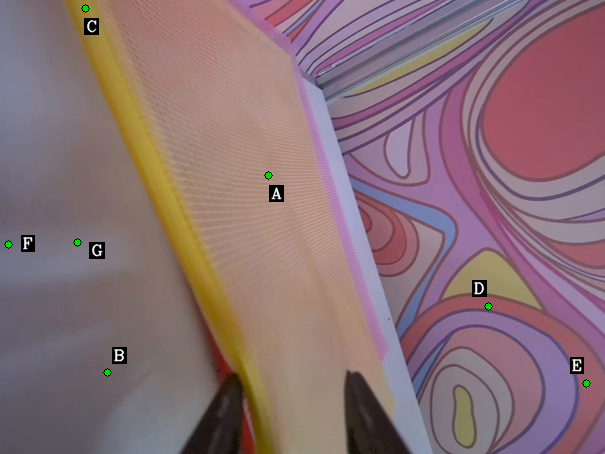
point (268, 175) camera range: 0.208 metres
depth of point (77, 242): 0.093 metres
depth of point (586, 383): 0.408 metres
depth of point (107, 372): 0.091 metres
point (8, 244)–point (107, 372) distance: 0.044 metres
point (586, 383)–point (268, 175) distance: 0.489 metres
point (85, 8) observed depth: 0.107 metres
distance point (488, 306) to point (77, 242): 0.492 metres
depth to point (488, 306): 0.440 metres
